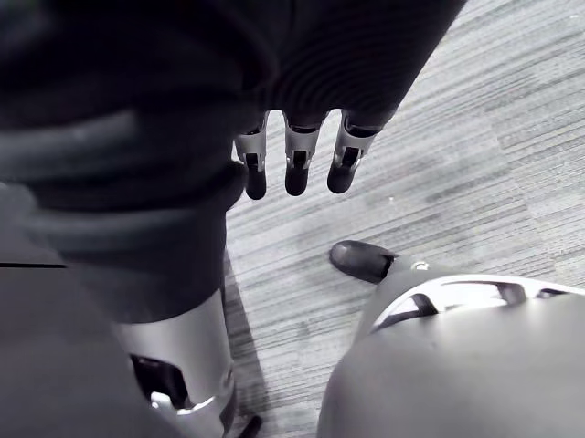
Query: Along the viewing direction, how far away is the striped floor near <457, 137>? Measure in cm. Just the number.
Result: 49.9
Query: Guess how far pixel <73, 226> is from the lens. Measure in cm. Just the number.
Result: 4.8
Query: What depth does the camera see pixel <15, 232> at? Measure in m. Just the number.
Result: 0.246
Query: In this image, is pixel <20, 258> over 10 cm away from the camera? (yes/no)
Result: Yes
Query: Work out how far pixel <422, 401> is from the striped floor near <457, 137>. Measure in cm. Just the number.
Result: 54.1
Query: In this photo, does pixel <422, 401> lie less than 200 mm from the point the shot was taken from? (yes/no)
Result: Yes
